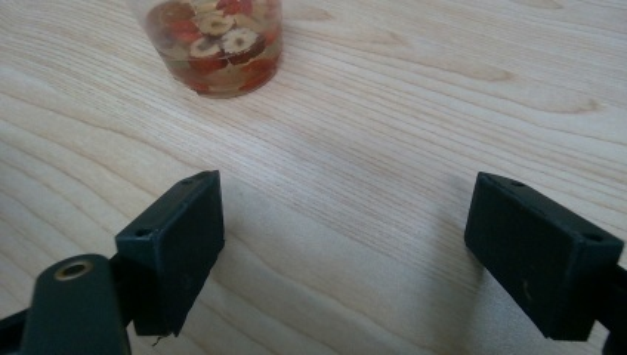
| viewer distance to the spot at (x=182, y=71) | 4.6 inches |
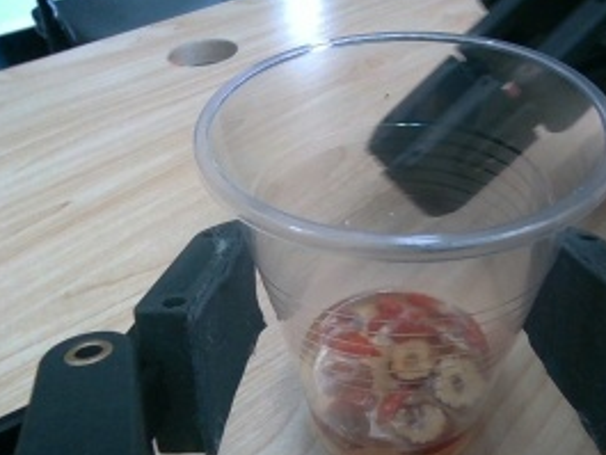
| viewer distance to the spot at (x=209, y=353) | 3.1 inches |
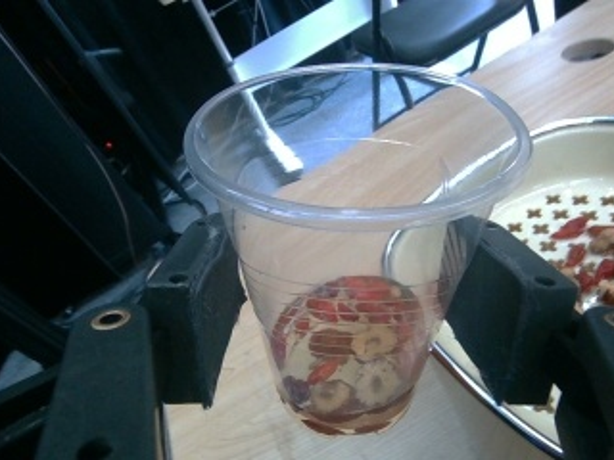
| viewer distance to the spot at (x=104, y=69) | 48.4 inches |
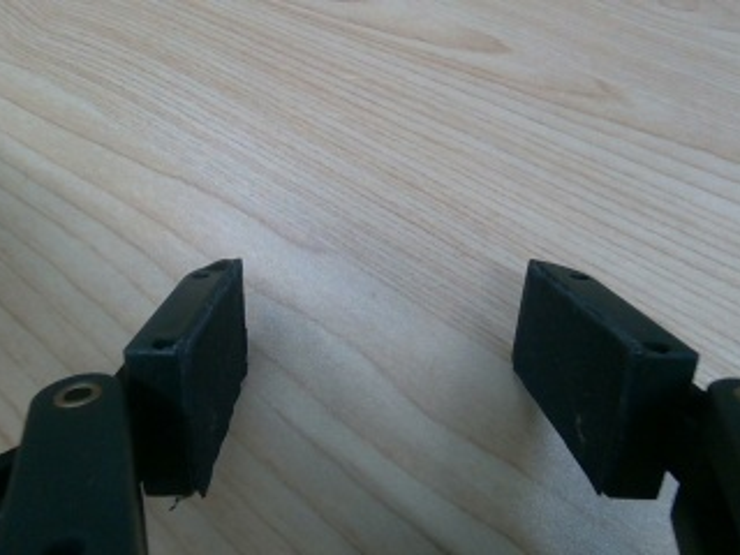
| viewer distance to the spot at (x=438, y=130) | 5.6 inches |
